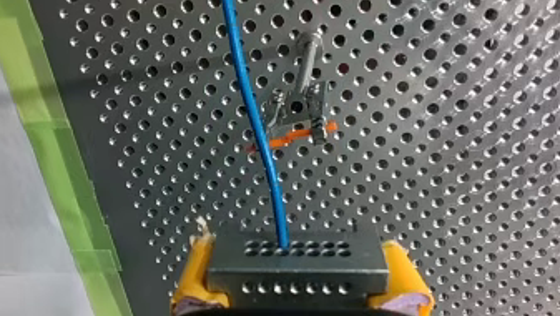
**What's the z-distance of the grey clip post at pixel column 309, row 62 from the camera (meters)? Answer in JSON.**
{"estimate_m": 0.311}

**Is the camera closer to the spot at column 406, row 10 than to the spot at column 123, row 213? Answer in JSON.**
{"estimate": true}

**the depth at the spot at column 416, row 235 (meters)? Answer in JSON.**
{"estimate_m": 0.415}

